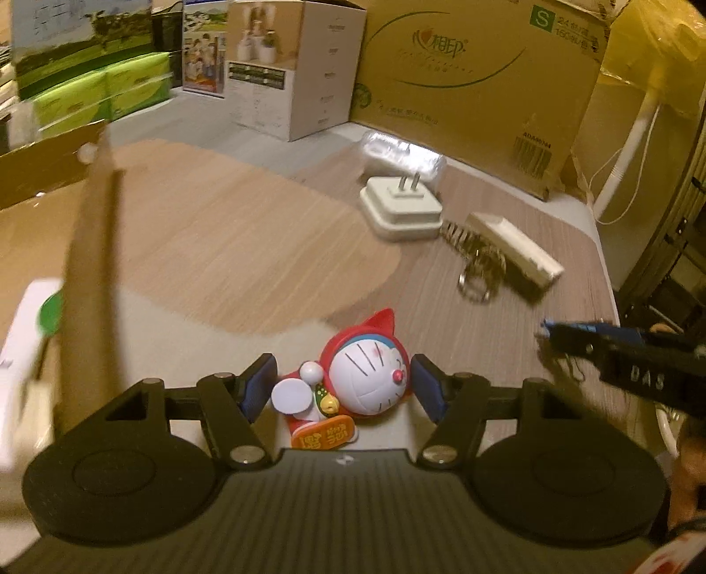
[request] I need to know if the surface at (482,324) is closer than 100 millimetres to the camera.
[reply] No.
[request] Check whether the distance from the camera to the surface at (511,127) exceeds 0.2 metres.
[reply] Yes.
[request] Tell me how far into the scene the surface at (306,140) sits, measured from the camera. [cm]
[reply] Approx. 39 centimetres.
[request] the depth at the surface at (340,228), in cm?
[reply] Approx. 27 centimetres.
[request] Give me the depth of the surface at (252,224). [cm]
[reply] Approx. 25 centimetres.
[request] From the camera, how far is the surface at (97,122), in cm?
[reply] Approx. 24 centimetres.
